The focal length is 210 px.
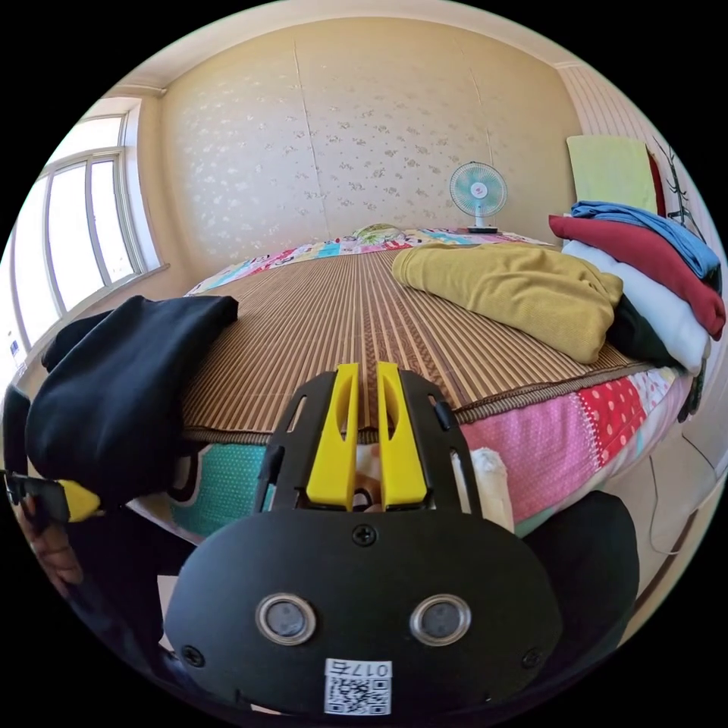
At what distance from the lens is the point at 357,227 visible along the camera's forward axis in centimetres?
139.1

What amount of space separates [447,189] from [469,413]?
176.7cm

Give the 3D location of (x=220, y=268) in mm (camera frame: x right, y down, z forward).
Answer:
(-1294, -910, 1503)

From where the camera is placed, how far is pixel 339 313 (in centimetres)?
33.4

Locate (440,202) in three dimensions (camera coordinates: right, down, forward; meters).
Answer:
(0.559, -1.250, 1.221)

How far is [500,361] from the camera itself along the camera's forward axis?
6.87 inches

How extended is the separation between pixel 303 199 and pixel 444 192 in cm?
104.4

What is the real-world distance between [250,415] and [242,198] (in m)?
1.939

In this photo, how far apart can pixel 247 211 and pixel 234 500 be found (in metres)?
1.963

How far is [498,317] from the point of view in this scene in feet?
0.725

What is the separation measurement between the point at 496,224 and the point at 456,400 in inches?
67.55

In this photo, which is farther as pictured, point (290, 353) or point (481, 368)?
point (290, 353)

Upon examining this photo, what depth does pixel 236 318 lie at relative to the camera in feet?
1.254

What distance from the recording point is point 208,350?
286 millimetres

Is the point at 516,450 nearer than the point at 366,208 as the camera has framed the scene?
Yes

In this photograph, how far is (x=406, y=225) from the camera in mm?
1369

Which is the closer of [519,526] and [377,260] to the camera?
[519,526]

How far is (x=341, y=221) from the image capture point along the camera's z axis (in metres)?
1.363

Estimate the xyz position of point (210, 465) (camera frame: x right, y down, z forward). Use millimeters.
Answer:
(-127, 78, 137)

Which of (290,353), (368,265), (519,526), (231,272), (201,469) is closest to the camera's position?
(519,526)

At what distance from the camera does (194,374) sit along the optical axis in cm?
23.7

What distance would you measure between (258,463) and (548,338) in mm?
291

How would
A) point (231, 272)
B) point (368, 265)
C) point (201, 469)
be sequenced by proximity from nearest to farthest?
point (201, 469), point (368, 265), point (231, 272)
